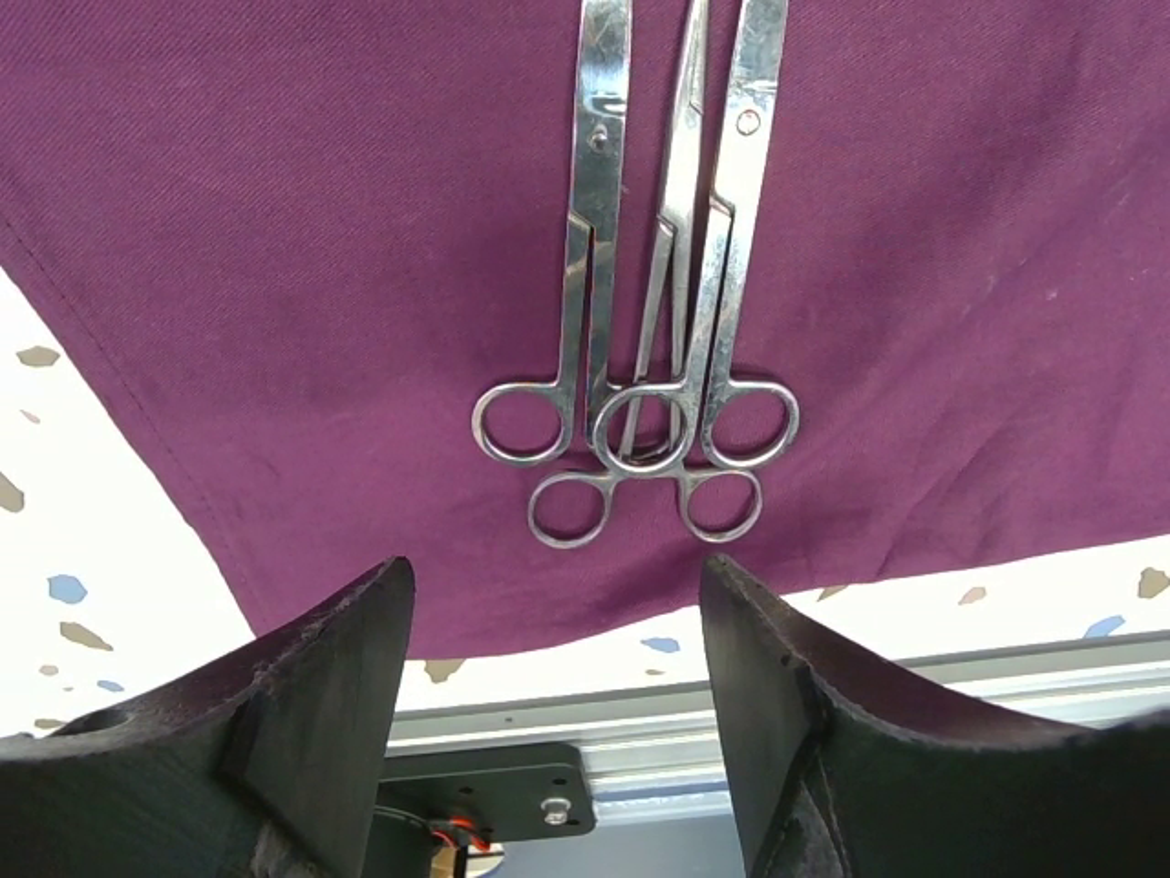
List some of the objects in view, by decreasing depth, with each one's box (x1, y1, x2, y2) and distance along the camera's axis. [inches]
- silver surgical scissors: [590, 0, 799, 477], 7.1 in
- purple cloth: [0, 0, 1170, 657], 6.2 in
- silver surgical scissors: [528, 0, 762, 549], 6.1 in
- silver surgical scissors: [472, 0, 631, 466], 5.5 in

